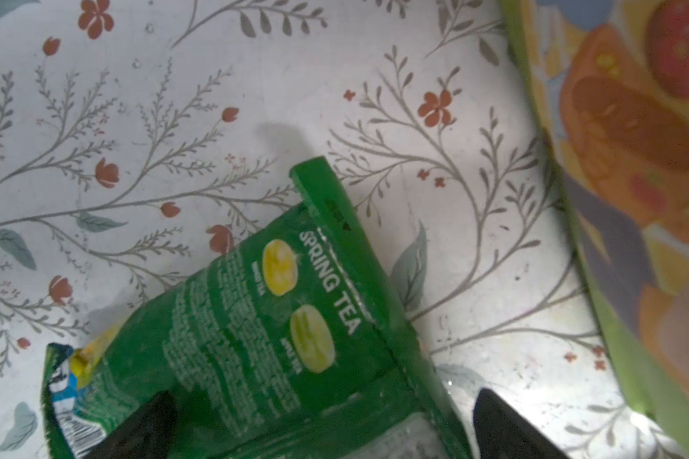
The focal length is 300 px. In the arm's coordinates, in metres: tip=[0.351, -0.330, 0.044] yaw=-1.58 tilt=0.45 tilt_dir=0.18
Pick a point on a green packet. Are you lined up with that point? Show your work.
Green packet: at (317, 413)
Spot straight below the gripper: (320, 410)
Offset right in the picture ≈ 0.000 m
Offset up in the picture ≈ 0.002 m
Picture right, in the arm's axes = (cos(yaw), sin(yaw)) = (cos(-1.58), sin(-1.58)) = (-0.009, -1.000)
Picture up, in the arm's axes = (-sin(yaw), cos(yaw)) = (1.000, -0.009)
Move = offset right × picture right + offset up × picture up = 0.000 × (-0.009, -1.000) + 0.002 × (1.000, -0.009) = (0.002, 0.000) m
Target = tip + move = (0.351, -0.330) + (0.002, 0.000) = (0.353, -0.330) m
Length of the move = √(0.002² + 0.000²) = 0.002 m
Lined up (within 0.02 m)? 0.002 < 0.02, so yes
